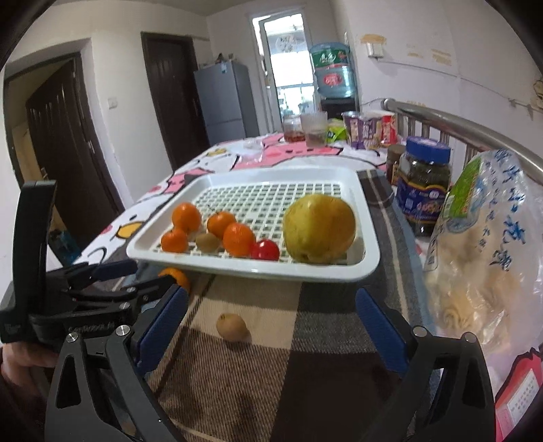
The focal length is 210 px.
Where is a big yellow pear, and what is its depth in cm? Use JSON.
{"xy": [319, 228], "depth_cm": 16.9}
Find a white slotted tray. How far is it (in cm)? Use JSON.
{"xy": [368, 218], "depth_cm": 21.6}
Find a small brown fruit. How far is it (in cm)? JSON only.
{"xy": [231, 327], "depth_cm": 15.1}
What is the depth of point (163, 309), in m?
0.082
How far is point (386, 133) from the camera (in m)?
0.544
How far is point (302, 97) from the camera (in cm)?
253.7
